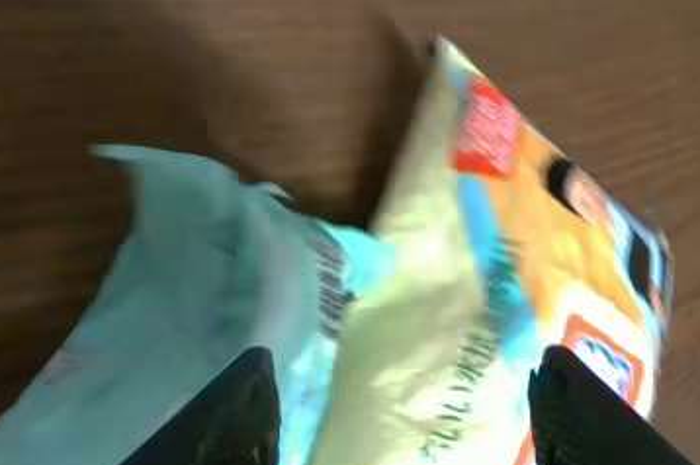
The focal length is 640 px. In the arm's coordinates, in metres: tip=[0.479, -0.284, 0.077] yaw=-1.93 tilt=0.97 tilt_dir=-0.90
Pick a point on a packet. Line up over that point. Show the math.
Packet: at (532, 268)
Where the gripper would land: (285, 381)
Error right in the picture ≈ 0.059 m
Error up in the picture ≈ 0.027 m
Picture right, in the arm's axes = (cos(yaw), sin(yaw)) = (cos(-1.93), sin(-1.93)) = (-0.352, -0.936)
Picture up, in the arm's axes = (-sin(yaw), cos(yaw)) = (0.936, -0.352)
Move = error right × picture right + error up × picture up = 0.059 × (-0.352, -0.936) + 0.027 × (0.936, -0.352) = (0.005, -0.065) m
Target = tip + move = (0.479, -0.284) + (0.005, -0.065) = (0.484, -0.349) m
Distance to move = √(0.005² + (-0.065)²) = 0.065 m
Lined up before the move (within 0.02 m)? 0.065 ≥ 0.02, so no
